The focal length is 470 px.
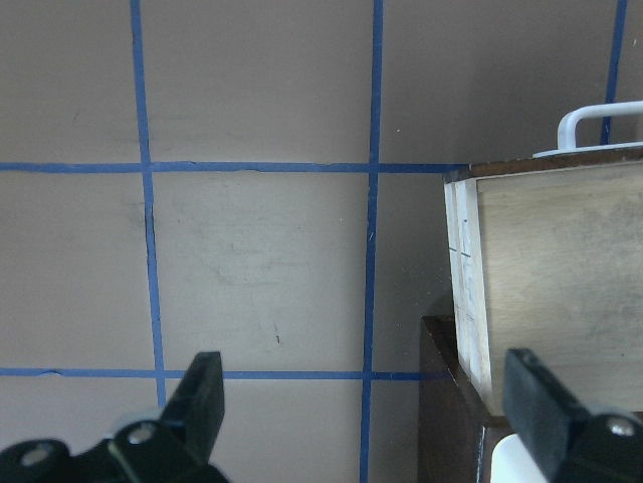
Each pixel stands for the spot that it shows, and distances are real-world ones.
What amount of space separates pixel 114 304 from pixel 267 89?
11.44 inches

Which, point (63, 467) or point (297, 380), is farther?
point (297, 380)

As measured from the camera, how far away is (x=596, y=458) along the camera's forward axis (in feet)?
0.281

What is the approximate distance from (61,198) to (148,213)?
9.3 centimetres

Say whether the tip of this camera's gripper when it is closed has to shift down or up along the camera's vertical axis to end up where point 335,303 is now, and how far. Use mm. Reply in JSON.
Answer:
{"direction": "down", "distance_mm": 31}

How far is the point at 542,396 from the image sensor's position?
4.54 inches

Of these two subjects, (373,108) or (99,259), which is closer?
(373,108)

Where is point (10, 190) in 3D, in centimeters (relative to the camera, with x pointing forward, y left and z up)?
(49.8, 34.0, 5.3)

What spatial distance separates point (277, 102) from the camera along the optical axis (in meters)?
0.481

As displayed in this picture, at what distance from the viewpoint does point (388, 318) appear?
52.7 cm

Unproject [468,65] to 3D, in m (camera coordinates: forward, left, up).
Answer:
(0.474, -0.141, 0.176)

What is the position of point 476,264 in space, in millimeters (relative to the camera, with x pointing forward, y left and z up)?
(347, -109, -18)

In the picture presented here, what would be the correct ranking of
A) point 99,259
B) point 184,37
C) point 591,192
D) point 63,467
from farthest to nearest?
point 99,259 > point 184,37 > point 591,192 > point 63,467

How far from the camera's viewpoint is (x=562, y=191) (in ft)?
1.274

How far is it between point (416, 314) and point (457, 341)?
0.114 m

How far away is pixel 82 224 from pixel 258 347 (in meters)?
0.233

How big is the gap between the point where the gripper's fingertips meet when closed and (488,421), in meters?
0.209

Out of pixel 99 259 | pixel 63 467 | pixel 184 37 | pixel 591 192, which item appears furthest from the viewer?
pixel 99 259

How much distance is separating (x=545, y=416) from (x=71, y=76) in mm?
523

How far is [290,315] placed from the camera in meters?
0.526

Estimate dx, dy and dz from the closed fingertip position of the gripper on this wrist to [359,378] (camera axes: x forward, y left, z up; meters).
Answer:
(0.382, -0.023, -0.121)

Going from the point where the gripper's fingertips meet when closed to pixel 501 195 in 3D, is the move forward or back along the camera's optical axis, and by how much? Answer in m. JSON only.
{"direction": "forward", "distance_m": 0.228}

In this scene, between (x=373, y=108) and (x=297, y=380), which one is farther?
(x=297, y=380)

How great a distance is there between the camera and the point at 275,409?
1.800ft

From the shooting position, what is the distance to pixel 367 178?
0.497 m

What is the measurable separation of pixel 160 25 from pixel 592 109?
0.399 metres

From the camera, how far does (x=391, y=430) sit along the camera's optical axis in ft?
1.817
